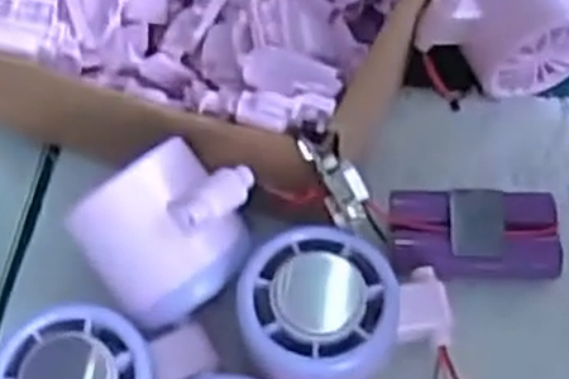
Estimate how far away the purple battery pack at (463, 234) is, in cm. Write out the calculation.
Edge pixels: (389, 234), (559, 234)
True size: about 6.8 cm
Size in the image = 559 - 389 = 170 px
Focal length: about 970 px
Distance from the camera = focal length * true size / size in the image = 970 * 6.8 / 170 = 38.8 cm
